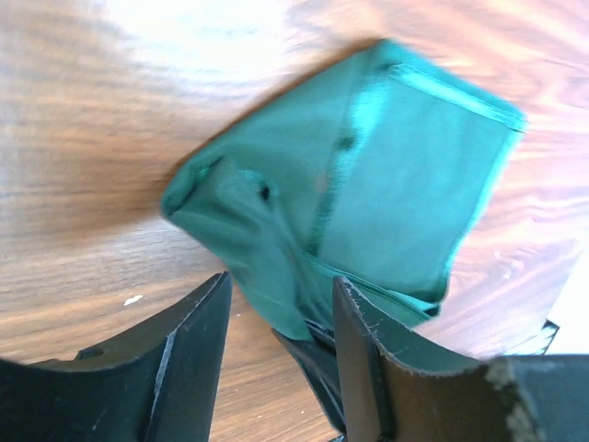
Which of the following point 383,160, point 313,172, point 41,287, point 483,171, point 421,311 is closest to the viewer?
point 41,287

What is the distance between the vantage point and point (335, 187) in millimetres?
223

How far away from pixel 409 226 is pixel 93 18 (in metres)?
0.236

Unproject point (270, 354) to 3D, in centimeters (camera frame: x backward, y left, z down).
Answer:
(-26.4, 2.2, 9.6)

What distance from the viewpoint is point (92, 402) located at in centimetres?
4.9

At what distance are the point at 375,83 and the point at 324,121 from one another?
0.037m

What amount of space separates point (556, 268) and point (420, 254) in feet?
1.127

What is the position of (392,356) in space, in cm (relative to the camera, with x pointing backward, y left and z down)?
(-7.0, -1.8, 2.6)

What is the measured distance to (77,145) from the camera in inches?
5.66

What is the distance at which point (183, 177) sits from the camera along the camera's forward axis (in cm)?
16.9

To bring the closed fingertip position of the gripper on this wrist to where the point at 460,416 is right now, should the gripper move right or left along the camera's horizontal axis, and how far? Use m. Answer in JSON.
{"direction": "right", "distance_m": 0.027}

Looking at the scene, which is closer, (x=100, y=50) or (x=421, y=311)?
(x=100, y=50)

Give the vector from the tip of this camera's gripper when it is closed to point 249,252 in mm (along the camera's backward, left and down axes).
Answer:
(-49, 19, -9)

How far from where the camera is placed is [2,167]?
0.134 meters

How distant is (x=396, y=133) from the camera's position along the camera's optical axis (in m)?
0.231

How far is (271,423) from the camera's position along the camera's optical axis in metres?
0.306

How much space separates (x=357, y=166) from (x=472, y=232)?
17.8 centimetres

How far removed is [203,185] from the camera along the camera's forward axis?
0.175m

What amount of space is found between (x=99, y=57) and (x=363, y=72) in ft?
0.410

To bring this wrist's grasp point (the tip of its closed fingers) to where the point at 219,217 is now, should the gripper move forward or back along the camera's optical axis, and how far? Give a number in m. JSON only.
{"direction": "forward", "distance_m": 0.033}

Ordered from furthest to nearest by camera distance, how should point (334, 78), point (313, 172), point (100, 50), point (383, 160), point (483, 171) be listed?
point (483, 171) > point (383, 160) > point (313, 172) > point (334, 78) > point (100, 50)

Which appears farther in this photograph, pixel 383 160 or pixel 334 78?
pixel 383 160

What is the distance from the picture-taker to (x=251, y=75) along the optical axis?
0.549ft

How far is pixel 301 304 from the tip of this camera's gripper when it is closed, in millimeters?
92

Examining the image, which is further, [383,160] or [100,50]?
[383,160]

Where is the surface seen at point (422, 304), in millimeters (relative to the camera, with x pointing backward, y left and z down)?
(-334, -114, 75)

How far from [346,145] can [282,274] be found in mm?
85
